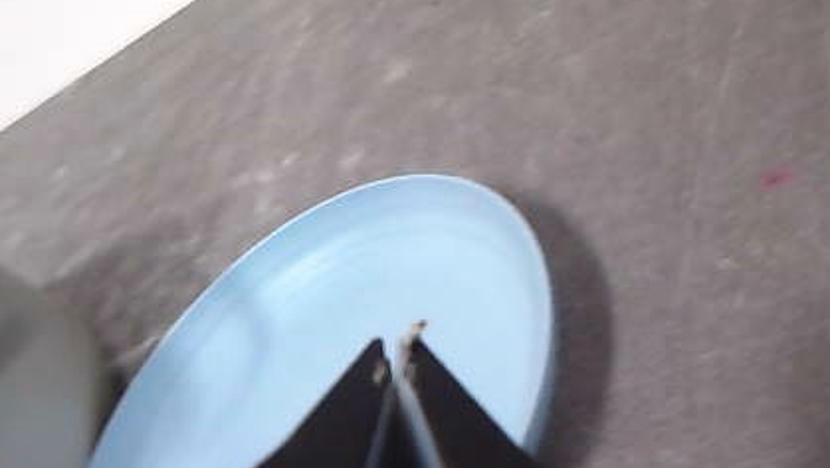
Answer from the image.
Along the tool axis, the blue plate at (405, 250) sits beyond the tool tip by twenty centimetres.
